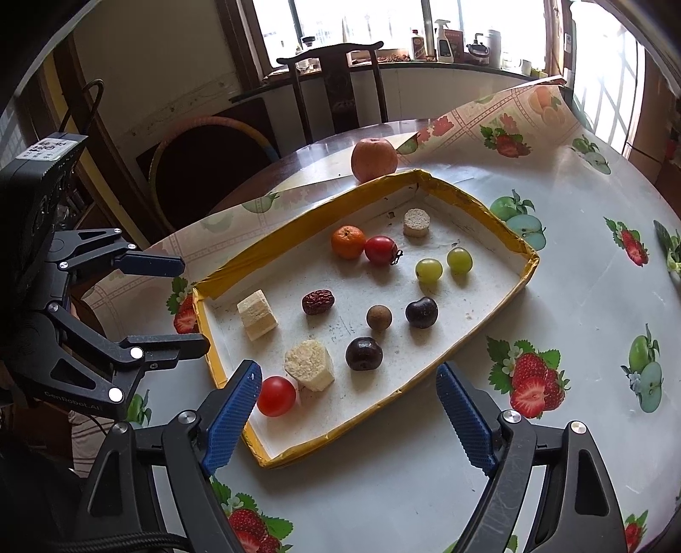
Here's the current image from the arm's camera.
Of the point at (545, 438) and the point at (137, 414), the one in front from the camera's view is the point at (545, 438).
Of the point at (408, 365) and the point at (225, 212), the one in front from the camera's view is the point at (408, 365).
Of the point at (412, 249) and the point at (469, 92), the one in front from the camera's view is the point at (412, 249).
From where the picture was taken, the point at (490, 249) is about 254 mm away.
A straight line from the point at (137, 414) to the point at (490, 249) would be 453 mm long.
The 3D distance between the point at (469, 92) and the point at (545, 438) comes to 1452 mm.
